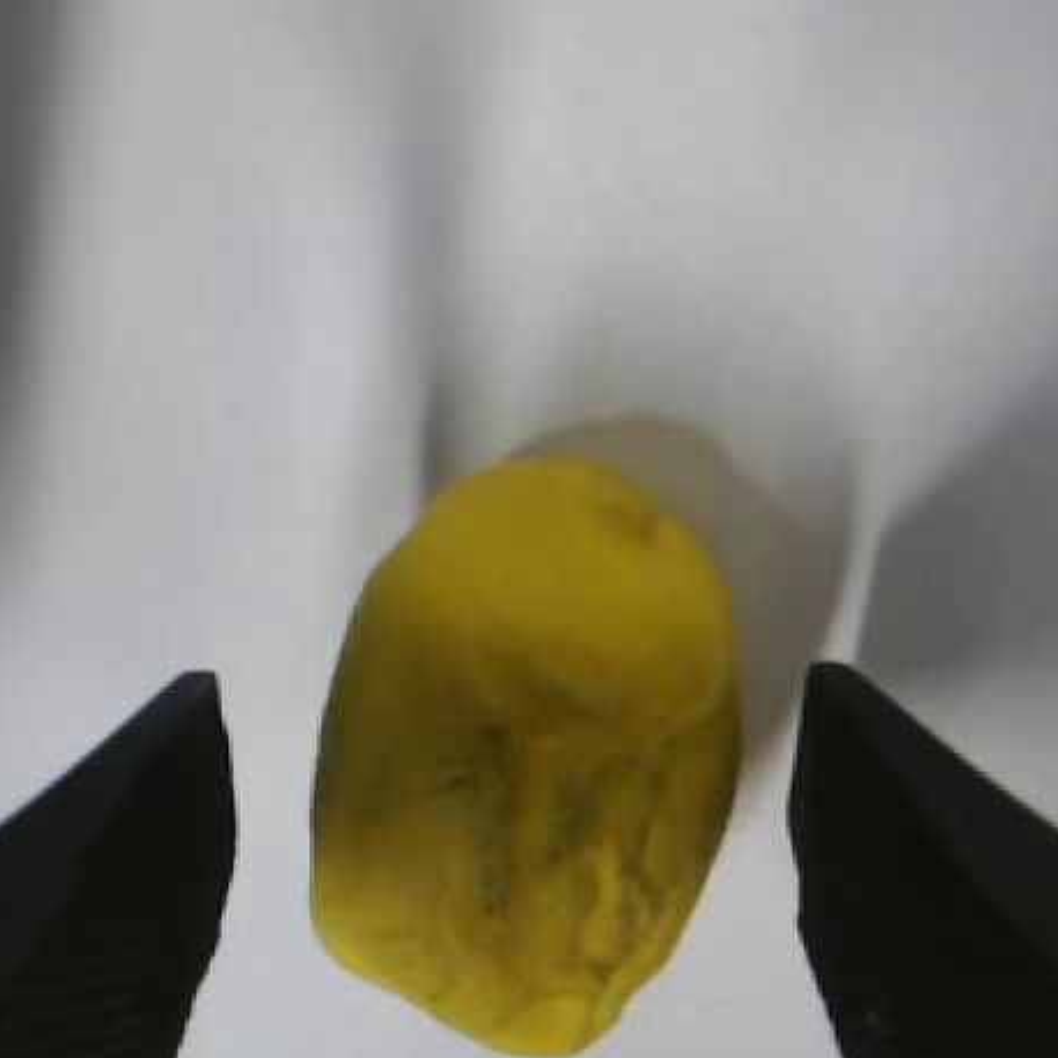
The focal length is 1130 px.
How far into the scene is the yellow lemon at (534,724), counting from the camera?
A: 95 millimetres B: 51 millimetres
A
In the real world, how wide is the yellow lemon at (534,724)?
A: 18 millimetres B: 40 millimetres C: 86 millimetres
B
